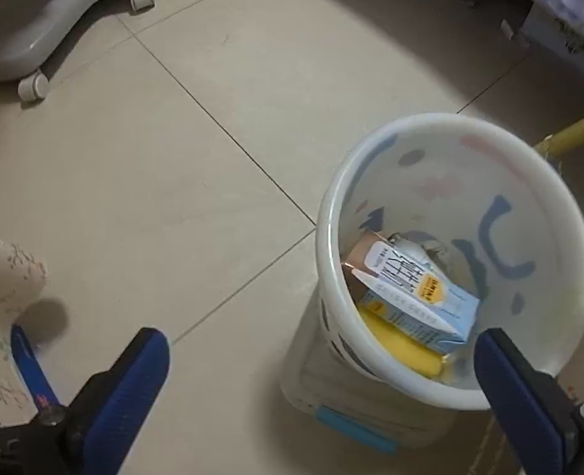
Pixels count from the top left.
* **sensor-to-white bin at pixel 456,146 distance (mm):** 255
* **true distance the white bin at pixel 456,146 to the spot at 18,50 (mm):** 810
* **the spot at 18,50/the spot at 574,215 closer to camera:** spot at 574,215
* **the spot at 253,48 ↔ the spot at 574,215 distance (mm):** 640
* **camera-to-spot at 264,434 distance (mm):** 442
* **camera depth of the spot at 195,445 (mm):** 435
* **measured depth of the spot at 253,48 (mm):** 680
